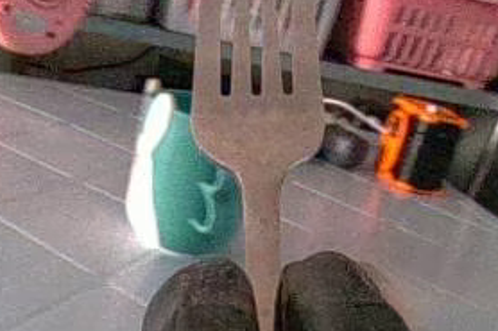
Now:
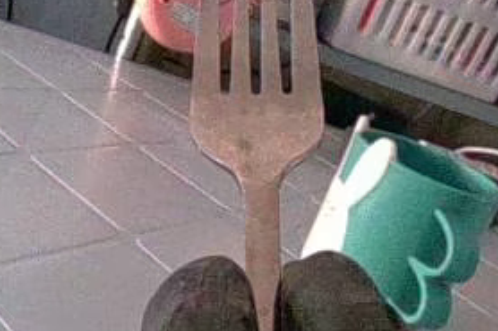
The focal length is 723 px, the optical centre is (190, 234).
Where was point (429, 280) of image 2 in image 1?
[214, 197]
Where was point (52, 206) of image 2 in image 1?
out of view
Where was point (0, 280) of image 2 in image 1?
out of view
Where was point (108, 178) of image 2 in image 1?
out of view
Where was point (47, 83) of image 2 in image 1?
out of view
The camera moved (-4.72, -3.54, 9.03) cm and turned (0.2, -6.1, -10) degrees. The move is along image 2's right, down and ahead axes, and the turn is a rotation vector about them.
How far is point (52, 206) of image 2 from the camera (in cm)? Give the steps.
Match in image 1: out of view, so can't triangulate
Estimated depth ~ 40.0 cm
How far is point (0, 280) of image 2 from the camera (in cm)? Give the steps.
Match in image 1: out of view, so can't triangulate
Estimated depth ~ 31.3 cm
